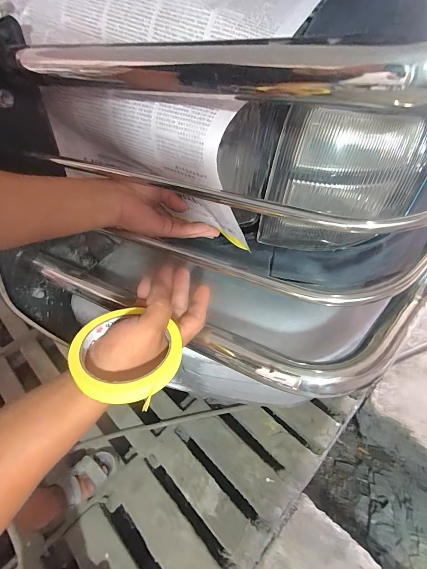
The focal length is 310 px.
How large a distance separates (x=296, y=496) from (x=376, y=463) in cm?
44.3

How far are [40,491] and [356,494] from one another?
1.038 metres

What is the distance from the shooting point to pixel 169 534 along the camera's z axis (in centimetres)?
85.5

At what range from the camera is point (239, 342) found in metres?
0.335

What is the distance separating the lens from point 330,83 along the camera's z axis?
197mm

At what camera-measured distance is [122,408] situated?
1107 mm

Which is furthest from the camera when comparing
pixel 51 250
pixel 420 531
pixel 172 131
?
pixel 420 531

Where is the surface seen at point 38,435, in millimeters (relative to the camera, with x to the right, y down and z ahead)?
(-135, 116, 236)

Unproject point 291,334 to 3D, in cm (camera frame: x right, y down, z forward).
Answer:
(10.2, 6.5, 40.0)

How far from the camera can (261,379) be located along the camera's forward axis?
1.050 feet

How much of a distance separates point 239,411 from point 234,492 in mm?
239

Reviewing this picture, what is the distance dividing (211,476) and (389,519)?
0.621m

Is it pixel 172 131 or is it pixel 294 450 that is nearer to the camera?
pixel 172 131

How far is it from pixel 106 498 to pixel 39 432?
0.898 metres

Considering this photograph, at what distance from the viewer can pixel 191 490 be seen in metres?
0.925

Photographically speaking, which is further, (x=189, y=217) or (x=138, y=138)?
(x=189, y=217)

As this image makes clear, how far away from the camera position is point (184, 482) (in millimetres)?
943

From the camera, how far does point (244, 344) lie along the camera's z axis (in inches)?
13.00

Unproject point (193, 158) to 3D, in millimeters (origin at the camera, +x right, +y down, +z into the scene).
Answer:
(-20, -122, 295)

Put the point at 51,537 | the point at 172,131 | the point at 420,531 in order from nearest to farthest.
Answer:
1. the point at 172,131
2. the point at 51,537
3. the point at 420,531

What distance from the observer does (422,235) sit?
1.297 ft

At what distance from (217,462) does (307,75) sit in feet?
3.464
